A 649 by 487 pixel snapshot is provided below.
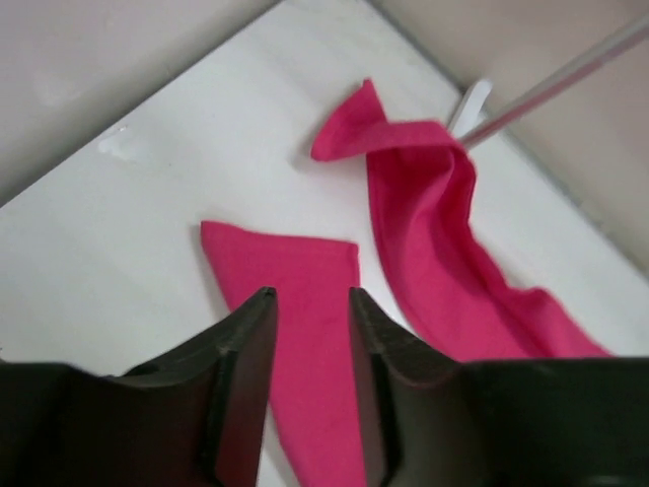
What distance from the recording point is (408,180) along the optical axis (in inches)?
21.25

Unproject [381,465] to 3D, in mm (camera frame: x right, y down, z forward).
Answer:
(11, 43, 78)

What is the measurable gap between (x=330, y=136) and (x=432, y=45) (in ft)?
1.003

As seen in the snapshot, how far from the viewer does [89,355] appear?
0.379 metres

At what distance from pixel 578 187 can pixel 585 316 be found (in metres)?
0.241

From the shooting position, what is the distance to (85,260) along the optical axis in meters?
0.397

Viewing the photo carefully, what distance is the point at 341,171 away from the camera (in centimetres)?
54.3

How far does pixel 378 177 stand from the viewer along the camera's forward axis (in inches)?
21.96

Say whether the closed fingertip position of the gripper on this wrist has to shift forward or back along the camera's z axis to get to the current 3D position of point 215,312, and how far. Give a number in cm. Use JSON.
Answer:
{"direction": "forward", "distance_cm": 28.3}

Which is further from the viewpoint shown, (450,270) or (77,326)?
(450,270)

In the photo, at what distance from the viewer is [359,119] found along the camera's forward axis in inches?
21.91

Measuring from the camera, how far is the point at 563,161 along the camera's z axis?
710mm

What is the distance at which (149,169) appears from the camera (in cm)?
44.5

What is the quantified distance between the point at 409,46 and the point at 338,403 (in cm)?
57.4

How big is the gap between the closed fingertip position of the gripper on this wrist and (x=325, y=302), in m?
0.335

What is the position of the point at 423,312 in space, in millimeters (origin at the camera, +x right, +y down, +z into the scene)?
(128, 85, 531)

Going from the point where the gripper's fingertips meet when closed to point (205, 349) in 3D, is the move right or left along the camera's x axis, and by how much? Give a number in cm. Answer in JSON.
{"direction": "left", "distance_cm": 2.0}

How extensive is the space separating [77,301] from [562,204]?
2.488 feet

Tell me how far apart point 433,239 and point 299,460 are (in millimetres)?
325

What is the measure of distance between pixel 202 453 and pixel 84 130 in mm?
476

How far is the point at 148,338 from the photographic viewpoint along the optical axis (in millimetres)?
402

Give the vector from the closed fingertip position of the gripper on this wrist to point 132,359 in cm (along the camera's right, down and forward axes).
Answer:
(-18.8, 9.4, 24.3)

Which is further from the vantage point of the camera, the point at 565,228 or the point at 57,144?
the point at 565,228

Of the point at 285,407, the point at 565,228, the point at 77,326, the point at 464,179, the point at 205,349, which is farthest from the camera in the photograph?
the point at 565,228

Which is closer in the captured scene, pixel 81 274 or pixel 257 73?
pixel 81 274

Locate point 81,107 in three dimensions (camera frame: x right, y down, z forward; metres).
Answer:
(-0.259, -0.150, 0.414)

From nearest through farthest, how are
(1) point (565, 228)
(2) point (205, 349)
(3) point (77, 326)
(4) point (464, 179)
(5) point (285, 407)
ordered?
1. (2) point (205, 349)
2. (3) point (77, 326)
3. (5) point (285, 407)
4. (4) point (464, 179)
5. (1) point (565, 228)
